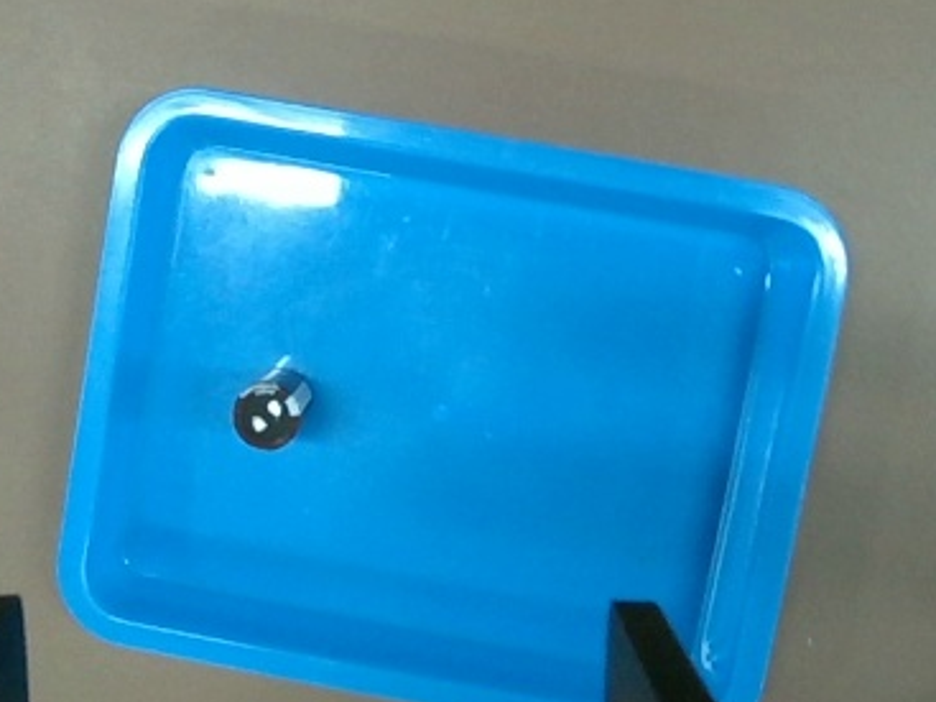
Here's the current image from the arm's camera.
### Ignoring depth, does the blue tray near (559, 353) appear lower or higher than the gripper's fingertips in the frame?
In the frame, the blue tray near (559, 353) appears higher than the gripper's fingertips.

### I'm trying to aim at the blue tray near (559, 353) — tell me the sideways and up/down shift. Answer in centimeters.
Shift it 9.7 centimetres right and 0.0 centimetres up.

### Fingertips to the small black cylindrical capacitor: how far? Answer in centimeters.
The gap is 27.3 centimetres.

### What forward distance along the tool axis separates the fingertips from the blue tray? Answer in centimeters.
Approximately 31.3 centimetres.

